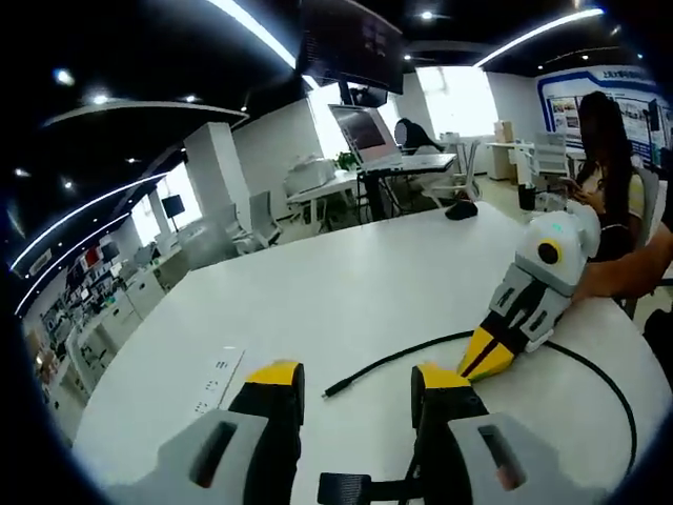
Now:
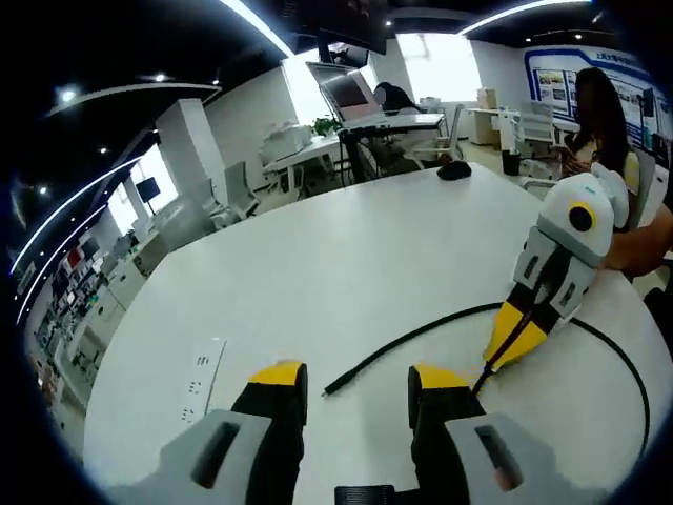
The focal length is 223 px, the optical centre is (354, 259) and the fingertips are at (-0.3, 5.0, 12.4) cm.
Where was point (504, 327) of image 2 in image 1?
[475, 348]
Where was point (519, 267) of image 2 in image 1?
[495, 298]
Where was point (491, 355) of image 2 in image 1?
[463, 367]
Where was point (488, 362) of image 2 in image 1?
[461, 375]
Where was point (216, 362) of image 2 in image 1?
[234, 366]
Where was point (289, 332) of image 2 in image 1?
[301, 345]
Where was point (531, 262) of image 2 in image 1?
[506, 293]
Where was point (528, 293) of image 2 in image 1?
[501, 319]
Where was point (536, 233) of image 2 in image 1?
[514, 267]
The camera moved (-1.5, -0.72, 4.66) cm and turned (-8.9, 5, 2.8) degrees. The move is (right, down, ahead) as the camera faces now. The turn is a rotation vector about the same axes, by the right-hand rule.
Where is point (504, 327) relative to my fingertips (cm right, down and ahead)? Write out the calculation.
In image 1: (475, 348)
Lens distortion: too large to triangulate
Depth ≈ 13.5 cm
Right of the camera ≈ 11.3 cm
Down from the camera ≈ 5.1 cm
Offset = (right, down, depth) − fingertips = (11.3, 5.1, 13.5) − (-0.3, 5.0, 12.4) = (11.6, 0.1, 1.1) cm
Between the fingers? no
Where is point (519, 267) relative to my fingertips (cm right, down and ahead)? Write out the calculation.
In image 1: (495, 298)
Lens distortion: too large to triangulate
Depth ≈ 15.2 cm
Right of the camera ≈ 14.2 cm
Down from the camera ≈ 0.7 cm
Offset = (right, down, depth) − fingertips = (14.2, 0.7, 15.2) − (-0.3, 5.0, 12.4) = (14.5, -4.3, 2.8) cm
Between the fingers? no
